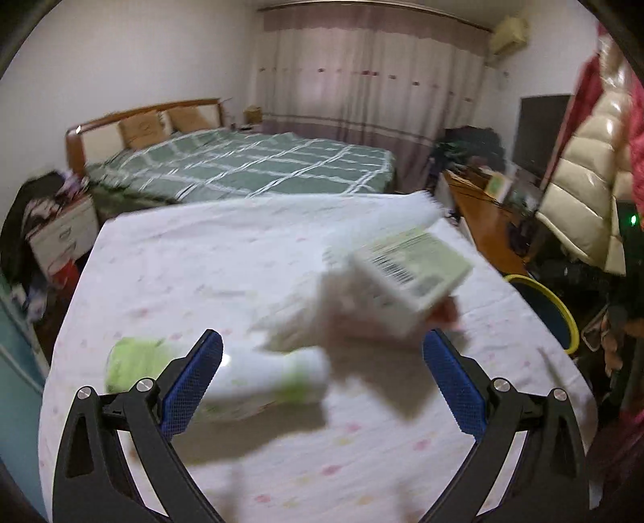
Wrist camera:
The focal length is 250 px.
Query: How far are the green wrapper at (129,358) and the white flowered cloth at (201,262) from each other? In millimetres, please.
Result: 181 millimetres.
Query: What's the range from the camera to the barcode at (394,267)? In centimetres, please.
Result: 18 centimetres.
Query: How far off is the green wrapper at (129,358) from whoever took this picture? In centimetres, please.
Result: 11 centimetres.
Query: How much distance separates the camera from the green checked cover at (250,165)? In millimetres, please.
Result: 1293 millimetres.
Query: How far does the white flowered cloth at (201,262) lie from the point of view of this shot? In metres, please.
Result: 0.28 metres.
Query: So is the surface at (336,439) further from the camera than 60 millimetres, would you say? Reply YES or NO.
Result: YES.
